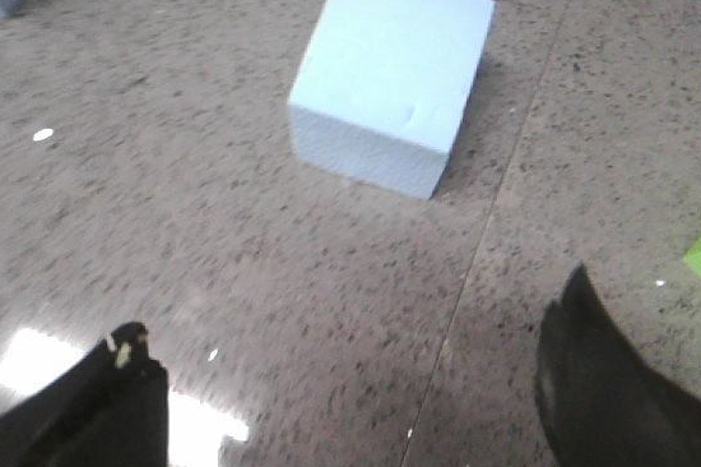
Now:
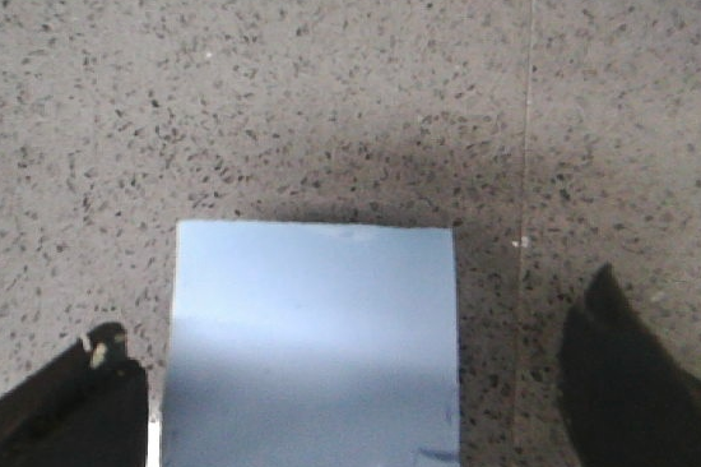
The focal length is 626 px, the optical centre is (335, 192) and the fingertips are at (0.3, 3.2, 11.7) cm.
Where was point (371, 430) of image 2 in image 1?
[417, 86]
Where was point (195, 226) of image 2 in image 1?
out of view
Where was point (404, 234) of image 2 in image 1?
out of view
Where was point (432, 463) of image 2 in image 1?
[445, 111]
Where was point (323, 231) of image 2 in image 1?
out of view
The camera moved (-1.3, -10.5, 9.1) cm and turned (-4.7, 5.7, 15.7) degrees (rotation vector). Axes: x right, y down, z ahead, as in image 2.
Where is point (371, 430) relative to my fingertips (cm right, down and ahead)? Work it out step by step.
In image 1: (417, 86)
Lens distortion: small
Corrected for the turn = (417, 86) rotated by (4.7, -5.7, -15.7) degrees = (317, 24)
Shift in y = 24 − 430 = -406 px
Pixels from centre = 24 − 192 = -168 px
Depth = (focal length × move down − pixels from centre × move ahead) ÷ shift = (626 × (-10.5) − (-168) × 9.1) ÷ (-406) = (-6573 − (-1528.8)) ÷ (-406) = -5044.2 ÷ (-406) = 12.4 cm
Right of the camera = (x − centre x) × depth ÷ focal length = (371 − 335) × 12.4 ÷ 626 = 0.7 cm
Down from the camera = (y − centre y) × depth ÷ focal length = (430 − 192) × 12.4 ÷ 626 = 4.7 cm
Offset = (right, down, depth) − fingertips = (0.7, 4.7, 12.4) − (0.3, 3.2, 11.7) = (0.4, 1.5, 0.7) cm
Would the fingertips close on that exact spot? maybe
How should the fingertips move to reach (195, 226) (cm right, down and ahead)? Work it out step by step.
In image 1: out of view, so can't triangulate
Depth by eye ≈ 13.4 cm
Right of the camera = (x − centre x) × depth ÷ focal length = (195 − 335) × 13.4 ÷ 626 = -3.0 cm
Down from the camera = (y − centre y) × depth ÷ focal length = (226 − 192) × 13.4 ÷ 626 = 0.7 cm
Offset = (right, down, depth) − fingertips = (-3.0, 0.7, 13.4) − (0.3, 3.2, 11.7) = (-3.3, -2.5, 1.7) cm
Would the fingertips close on that exact spot? no
